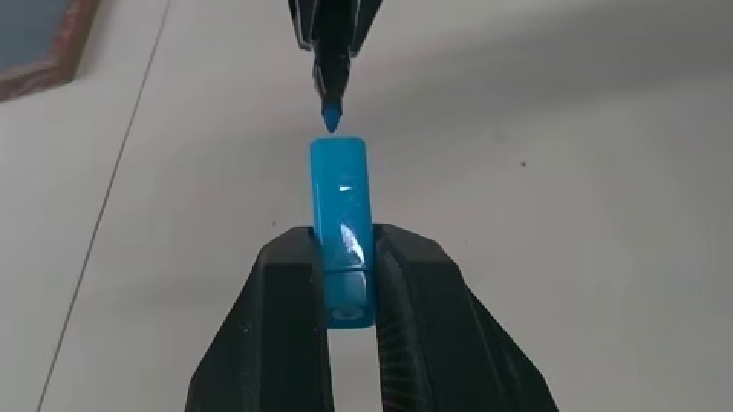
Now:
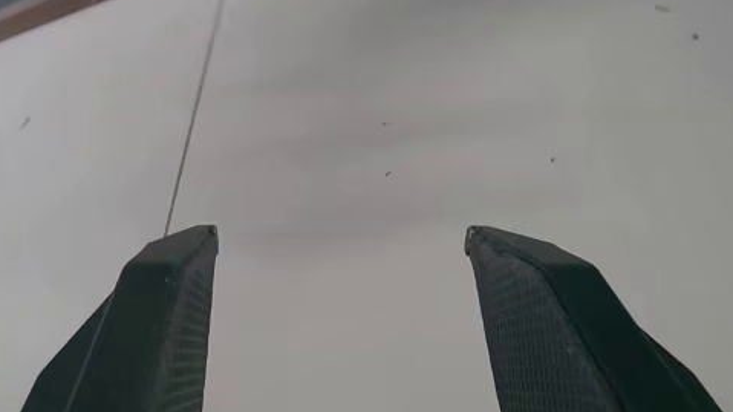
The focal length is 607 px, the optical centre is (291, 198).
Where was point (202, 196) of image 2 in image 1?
[105, 284]
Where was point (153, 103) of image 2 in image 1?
[65, 194]
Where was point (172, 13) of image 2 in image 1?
[88, 111]
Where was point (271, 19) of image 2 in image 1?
[180, 124]
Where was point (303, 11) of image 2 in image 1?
[209, 119]
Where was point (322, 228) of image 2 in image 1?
[214, 316]
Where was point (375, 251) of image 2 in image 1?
hidden
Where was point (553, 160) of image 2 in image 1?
hidden
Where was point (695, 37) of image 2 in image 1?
[524, 162]
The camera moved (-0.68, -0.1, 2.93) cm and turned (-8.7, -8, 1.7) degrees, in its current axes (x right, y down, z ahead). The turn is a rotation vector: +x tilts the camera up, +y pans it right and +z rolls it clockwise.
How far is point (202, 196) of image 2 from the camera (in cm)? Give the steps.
Match in image 1: (105, 284)
Lens distortion: small
With the camera's turn undone = (105, 284) rotated by (8.7, 8, -1.7) degrees = (197, 194)
Disparity in x = 197 - 202 = -5 px, too small to triangulate
Depth ≈ 26.7 cm
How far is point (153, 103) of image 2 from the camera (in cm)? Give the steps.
Match in image 1: (65, 194)
Lens distortion: small
With the camera's turn undone = (65, 194) rotated by (8.7, 8, -1.7) degrees = (154, 108)
Disparity in y = 108 - 103 = 5 px, too small to triangulate
Depth ≈ 32.0 cm
